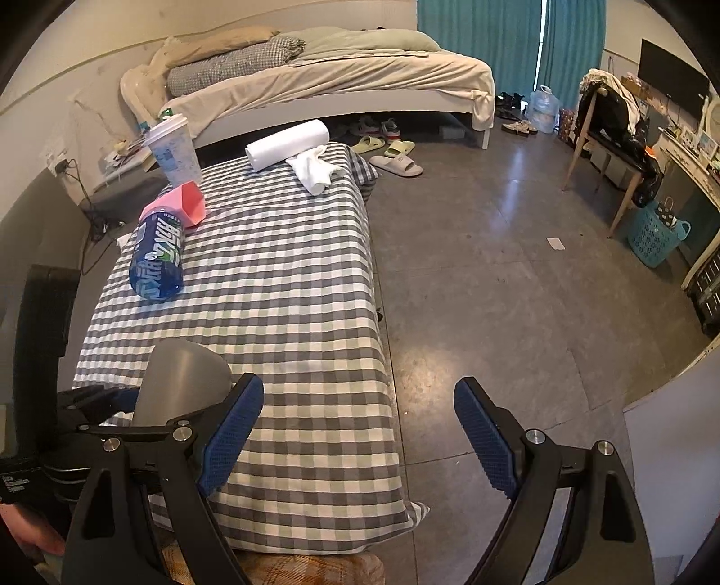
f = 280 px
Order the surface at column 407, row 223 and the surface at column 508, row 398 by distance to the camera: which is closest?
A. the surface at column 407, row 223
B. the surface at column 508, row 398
B. the surface at column 508, row 398
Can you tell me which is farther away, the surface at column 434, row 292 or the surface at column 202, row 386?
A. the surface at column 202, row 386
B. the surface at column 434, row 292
B. the surface at column 434, row 292
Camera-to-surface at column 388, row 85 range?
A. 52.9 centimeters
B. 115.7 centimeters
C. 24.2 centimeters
B. 115.7 centimeters
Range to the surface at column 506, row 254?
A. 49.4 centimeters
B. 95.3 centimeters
B. 95.3 centimeters
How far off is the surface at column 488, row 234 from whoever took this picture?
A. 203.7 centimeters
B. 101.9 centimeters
B. 101.9 centimeters
